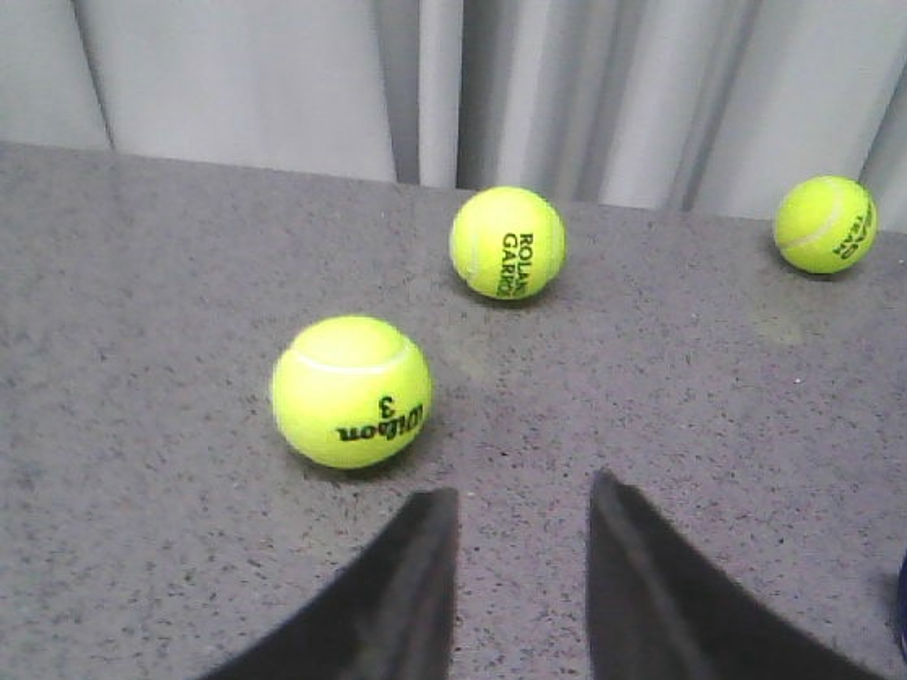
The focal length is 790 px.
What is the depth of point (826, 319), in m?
0.52
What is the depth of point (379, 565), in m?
0.09
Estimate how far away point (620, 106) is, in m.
0.58
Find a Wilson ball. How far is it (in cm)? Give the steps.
Position in the image: (353, 392)
Edges: (270, 392), (433, 392)
Size in pixels = 433 - 270 = 163 px
Real size ~ 6.9 cm
Distance = focal length * real size / size in pixels = 790 * 6.9 / 163 = 33.4 cm
